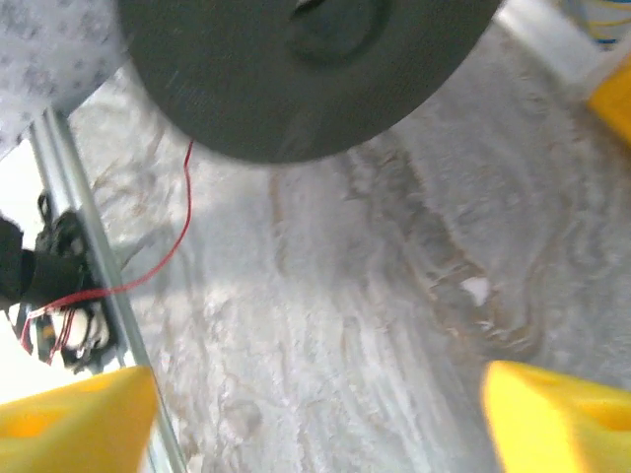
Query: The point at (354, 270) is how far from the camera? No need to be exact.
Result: 33 cm from the camera.
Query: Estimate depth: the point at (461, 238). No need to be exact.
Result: Around 30 cm.
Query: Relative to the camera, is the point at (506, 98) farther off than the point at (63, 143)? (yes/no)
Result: no
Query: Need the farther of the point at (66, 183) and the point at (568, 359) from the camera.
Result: That would be the point at (66, 183).
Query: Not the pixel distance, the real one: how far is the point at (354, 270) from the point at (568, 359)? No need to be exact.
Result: Just about 16 cm.
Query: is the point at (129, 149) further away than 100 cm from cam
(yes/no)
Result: no
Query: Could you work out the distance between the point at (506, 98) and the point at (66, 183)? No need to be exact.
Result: roughly 54 cm
